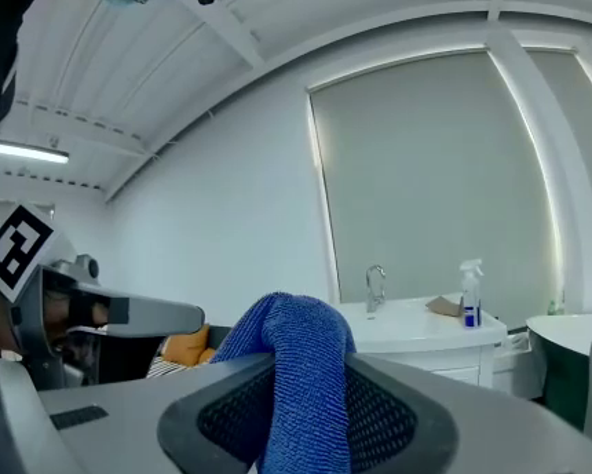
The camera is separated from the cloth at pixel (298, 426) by 0.07m.
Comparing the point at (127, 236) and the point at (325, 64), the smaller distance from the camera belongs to the point at (325, 64).
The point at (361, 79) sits 1.42m from the camera.
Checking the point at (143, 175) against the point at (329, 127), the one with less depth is the point at (329, 127).
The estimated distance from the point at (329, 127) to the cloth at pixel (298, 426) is 1.74m.
